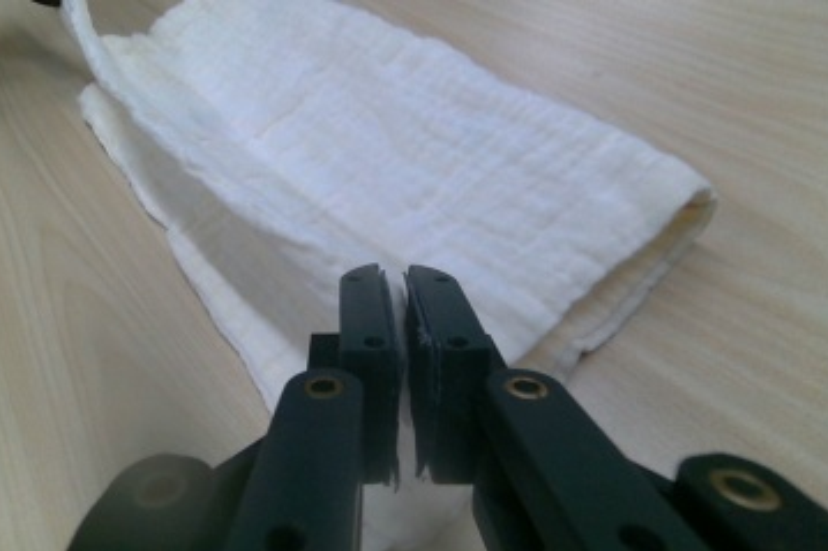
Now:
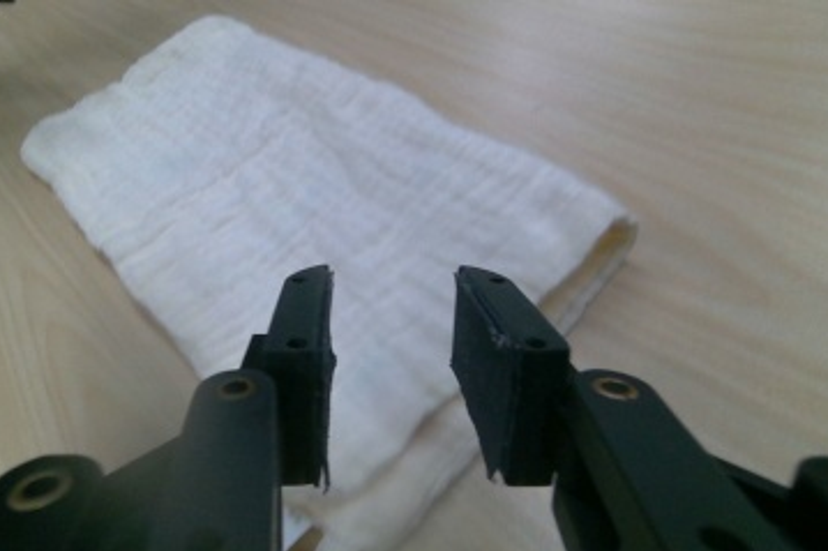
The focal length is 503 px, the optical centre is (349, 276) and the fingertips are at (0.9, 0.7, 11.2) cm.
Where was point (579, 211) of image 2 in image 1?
[656, 178]
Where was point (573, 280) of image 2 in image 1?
[636, 259]
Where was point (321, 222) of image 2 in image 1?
[359, 185]
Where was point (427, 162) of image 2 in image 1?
[479, 123]
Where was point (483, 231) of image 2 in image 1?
[541, 197]
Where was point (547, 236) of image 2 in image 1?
[618, 204]
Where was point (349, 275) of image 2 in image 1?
[386, 238]
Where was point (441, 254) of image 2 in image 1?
[492, 221]
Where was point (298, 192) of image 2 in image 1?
[335, 153]
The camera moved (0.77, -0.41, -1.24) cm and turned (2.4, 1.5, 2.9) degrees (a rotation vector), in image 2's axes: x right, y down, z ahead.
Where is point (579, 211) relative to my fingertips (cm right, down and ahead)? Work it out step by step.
Match in image 1: (656, 178)
Lens distortion: small
With the camera's turn undone = (656, 178) rotated by (-2.4, -1.5, -2.9) degrees = (631, 186)
Shift in x = 631 - 579 = 52 px
Pixels from centre = 631 - 349 = 282 px
Depth = (focal length * move right - pixels from centre * move ahead) / shift = (503 * 0.77 - 282 * (-1.24)) / 52 = (387.31 - (-349.68)) / 52 = 736.99 / 52 = 14.2 cm
Right of the camera = (x - centre x) * depth / focal length = (579 - 349) * 14.2 / 503 = 6.5 cm
Down from the camera = (y - centre y) * depth / focal length = (211 - 276) * 14.2 / 503 = -1.8 cm
From the fingertips = (right, down, depth) - fingertips = (6.5, -1.8, 14.2) - (0.9, 0.7, 11.2) = (5.6, -2.5, 3.0) cm
Between the fingers? no
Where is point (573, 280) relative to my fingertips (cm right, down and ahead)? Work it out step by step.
Match in image 1: (636, 259)
Lens distortion: small
With the camera's turn undone = (636, 259) rotated by (-2.4, -1.5, -2.9) degrees = (618, 266)
Shift in x = 618 - 573 = 45 px
Pixels from centre = 618 - 349 = 269 px
Depth = (focal length * move right - pixels from centre * move ahead) / shift = (503 * 0.77 - 269 * (-1.24)) / 45 = (387.31 - (-333.56)) / 45 = 720.87 / 45 = 16.0 cm
Right of the camera = (x - centre x) * depth / focal length = (573 - 349) * 16.0 / 503 = 7.1 cm
Down from the camera = (y - centre y) * depth / focal length = (280 - 276) * 16.0 / 503 = 0.1 cm
From the fingertips = (right, down, depth) - fingertips = (7.1, 0.1, 16.0) - (0.9, 0.7, 11.2) = (6.2, -0.6, 4.8) cm
Between the fingers? no
